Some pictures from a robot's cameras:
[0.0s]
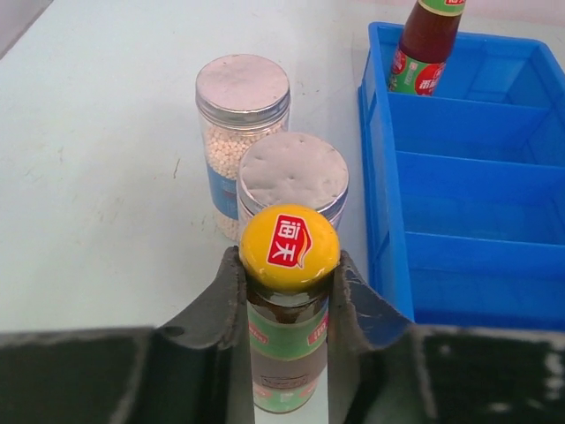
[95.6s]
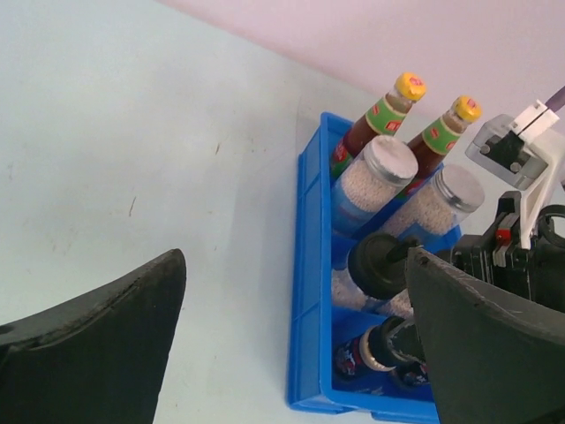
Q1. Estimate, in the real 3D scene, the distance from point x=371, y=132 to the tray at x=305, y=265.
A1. 169 millimeters

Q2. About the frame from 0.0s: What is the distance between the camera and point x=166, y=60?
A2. 484 millimeters

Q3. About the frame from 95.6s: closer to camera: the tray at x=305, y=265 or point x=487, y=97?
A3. the tray at x=305, y=265

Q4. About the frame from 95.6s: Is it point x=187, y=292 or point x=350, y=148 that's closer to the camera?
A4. point x=187, y=292

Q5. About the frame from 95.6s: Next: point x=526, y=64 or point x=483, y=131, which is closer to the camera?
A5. point x=483, y=131

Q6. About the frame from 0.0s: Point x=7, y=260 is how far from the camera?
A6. 319 millimeters

